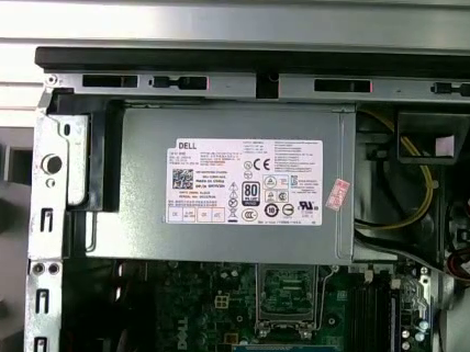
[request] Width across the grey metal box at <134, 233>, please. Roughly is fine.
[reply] 11 cm
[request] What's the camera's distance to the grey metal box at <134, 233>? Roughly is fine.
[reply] 22 cm
